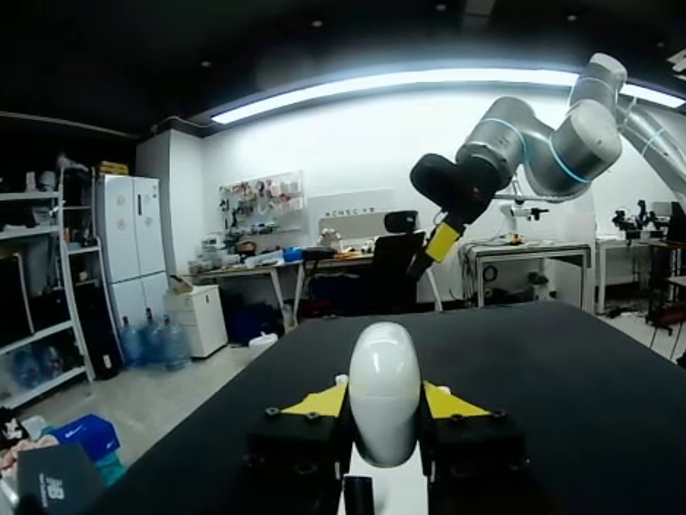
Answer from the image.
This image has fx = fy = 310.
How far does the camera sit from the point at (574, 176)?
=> 35 centimeters
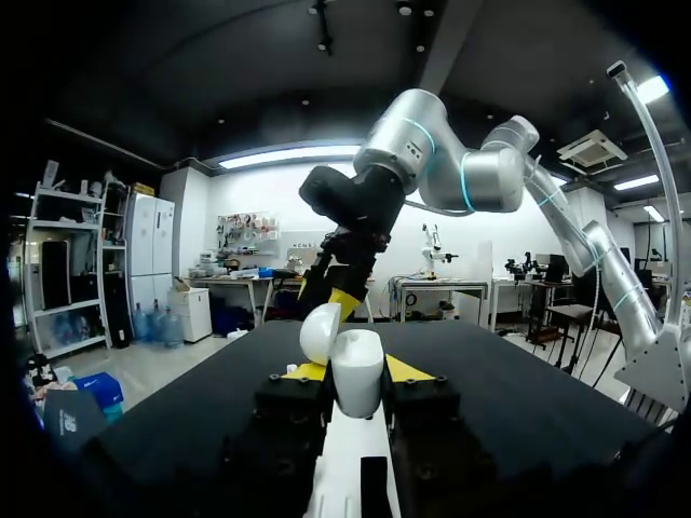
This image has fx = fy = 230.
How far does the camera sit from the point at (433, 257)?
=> 265 centimeters
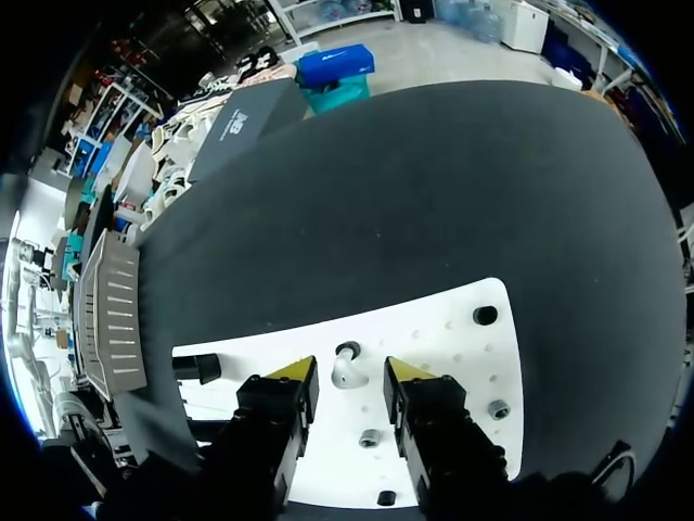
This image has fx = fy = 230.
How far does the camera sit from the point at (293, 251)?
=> 16 centimeters
